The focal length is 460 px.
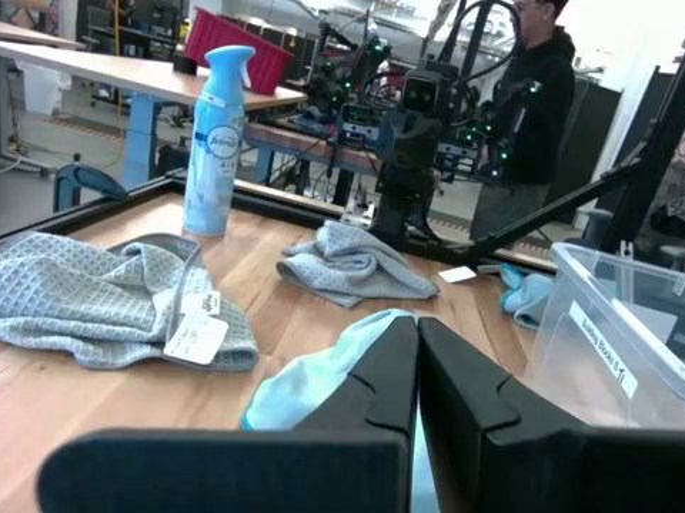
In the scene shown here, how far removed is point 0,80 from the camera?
10.969ft

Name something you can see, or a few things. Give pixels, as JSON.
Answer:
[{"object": "person", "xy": [541, 86]}]

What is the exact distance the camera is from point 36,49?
61.00 inches

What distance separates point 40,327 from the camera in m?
0.36

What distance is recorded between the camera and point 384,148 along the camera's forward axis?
1.870 ft

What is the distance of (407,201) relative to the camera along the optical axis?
0.74m

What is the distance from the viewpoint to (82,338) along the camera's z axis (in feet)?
1.21

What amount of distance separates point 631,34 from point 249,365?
4594mm

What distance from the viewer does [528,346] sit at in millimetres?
535

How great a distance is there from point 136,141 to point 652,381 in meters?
1.82

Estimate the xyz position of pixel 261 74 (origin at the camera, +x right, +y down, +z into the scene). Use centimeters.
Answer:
(-35.9, -82.2, 212.4)

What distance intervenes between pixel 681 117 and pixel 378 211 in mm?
467

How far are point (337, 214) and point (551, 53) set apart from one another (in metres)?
1.15

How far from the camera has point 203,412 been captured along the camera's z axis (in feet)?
1.10

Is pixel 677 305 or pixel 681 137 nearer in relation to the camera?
pixel 677 305

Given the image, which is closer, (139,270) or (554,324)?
(554,324)

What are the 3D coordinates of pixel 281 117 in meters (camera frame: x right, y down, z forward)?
(-0.267, -0.623, 2.102)

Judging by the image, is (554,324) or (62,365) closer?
(62,365)
